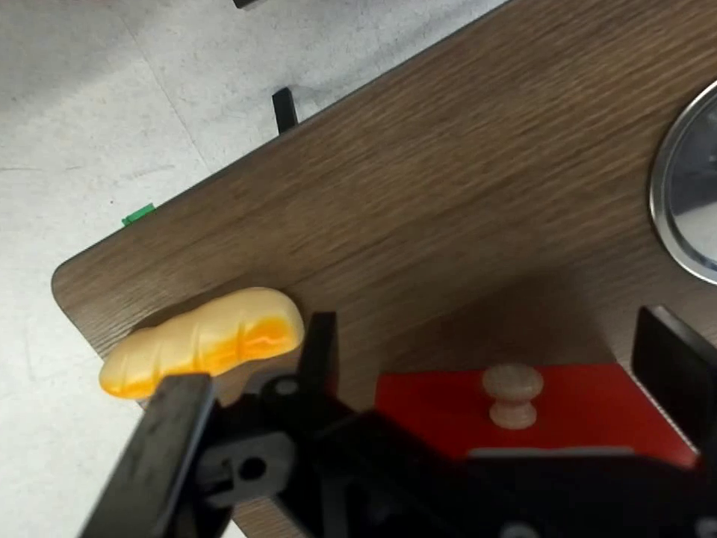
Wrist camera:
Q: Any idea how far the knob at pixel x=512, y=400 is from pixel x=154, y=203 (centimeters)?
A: 94.6
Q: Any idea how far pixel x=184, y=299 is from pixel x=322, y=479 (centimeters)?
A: 20.1
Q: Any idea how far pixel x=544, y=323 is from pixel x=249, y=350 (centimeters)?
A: 14.0
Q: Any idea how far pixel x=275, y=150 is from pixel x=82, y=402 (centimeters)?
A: 118.8
